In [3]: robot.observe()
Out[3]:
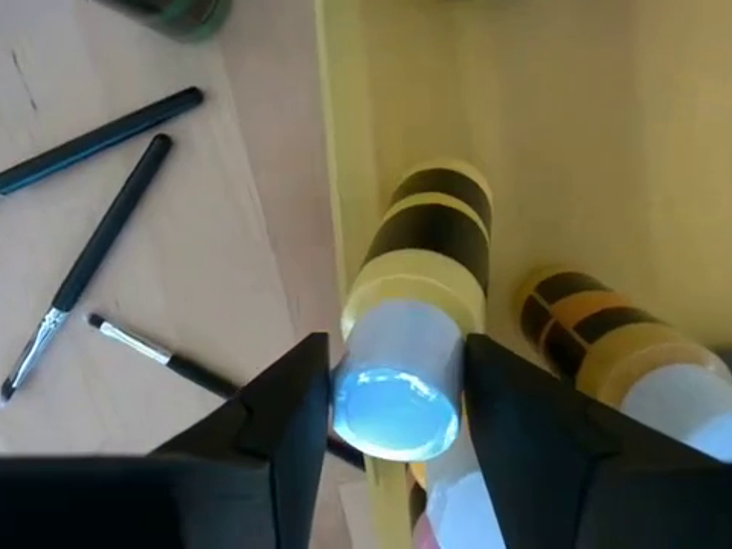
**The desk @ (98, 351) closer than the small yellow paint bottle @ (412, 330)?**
no

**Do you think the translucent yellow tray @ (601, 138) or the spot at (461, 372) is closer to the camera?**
The spot at (461, 372) is closer.

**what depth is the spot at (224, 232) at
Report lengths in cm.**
About 18.9 centimeters from the camera.

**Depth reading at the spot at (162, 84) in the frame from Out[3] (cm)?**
Looks like 17.5 centimeters.

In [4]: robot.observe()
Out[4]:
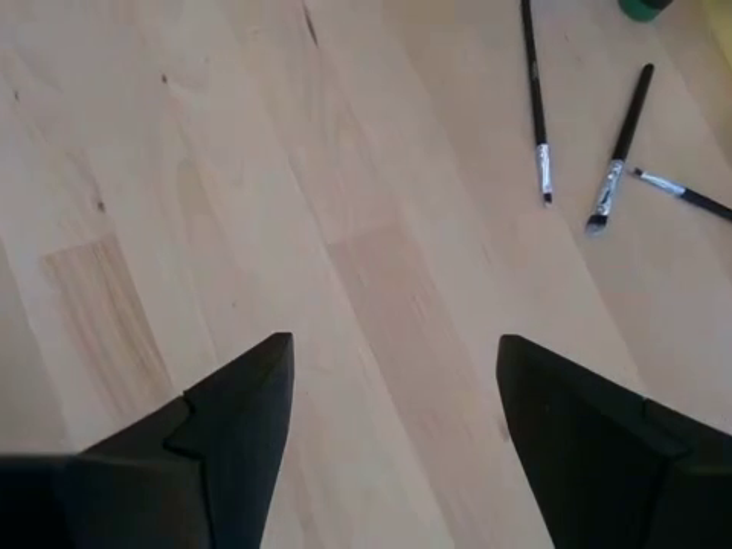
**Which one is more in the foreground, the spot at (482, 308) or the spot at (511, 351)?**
The spot at (511, 351).

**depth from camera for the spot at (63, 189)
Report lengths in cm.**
I'd estimate 23.4 centimeters.

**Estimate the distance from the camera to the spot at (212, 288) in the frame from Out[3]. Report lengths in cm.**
Maybe 19.4 centimeters.

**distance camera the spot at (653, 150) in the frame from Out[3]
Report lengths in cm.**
Somewhere near 17.8 centimeters.

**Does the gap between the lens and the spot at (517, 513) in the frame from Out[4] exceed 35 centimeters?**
no

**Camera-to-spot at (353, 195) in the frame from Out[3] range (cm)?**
Roughly 18.4 centimeters from the viewpoint.

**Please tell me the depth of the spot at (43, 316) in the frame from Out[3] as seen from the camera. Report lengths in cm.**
About 19.9 centimeters from the camera.

